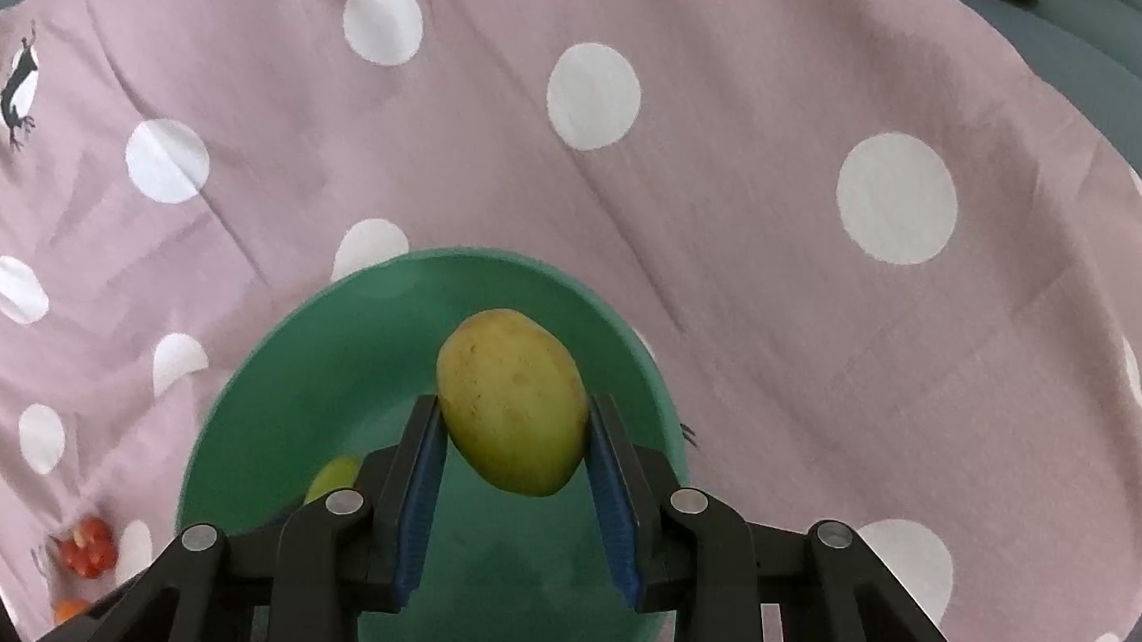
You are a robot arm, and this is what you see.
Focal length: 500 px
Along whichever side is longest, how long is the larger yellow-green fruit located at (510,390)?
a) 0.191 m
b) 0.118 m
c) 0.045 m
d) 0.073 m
c

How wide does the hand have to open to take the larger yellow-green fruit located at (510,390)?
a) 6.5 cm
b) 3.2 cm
b

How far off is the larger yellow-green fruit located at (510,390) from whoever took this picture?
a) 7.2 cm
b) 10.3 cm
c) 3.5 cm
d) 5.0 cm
b

